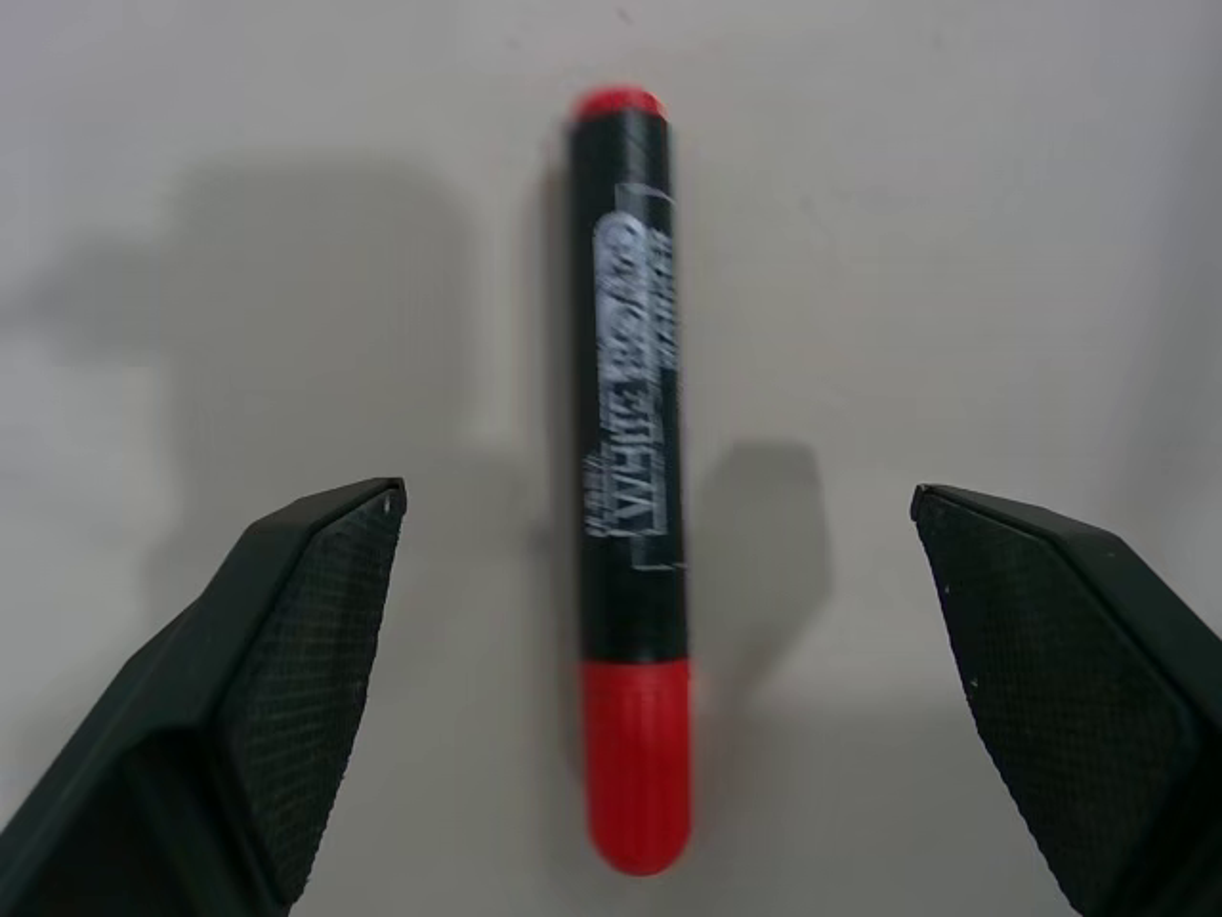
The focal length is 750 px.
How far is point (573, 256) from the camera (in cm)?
11.7
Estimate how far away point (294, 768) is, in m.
0.069
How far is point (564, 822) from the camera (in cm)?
12.4
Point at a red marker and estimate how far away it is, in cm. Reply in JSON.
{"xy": [634, 572], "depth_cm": 11.4}
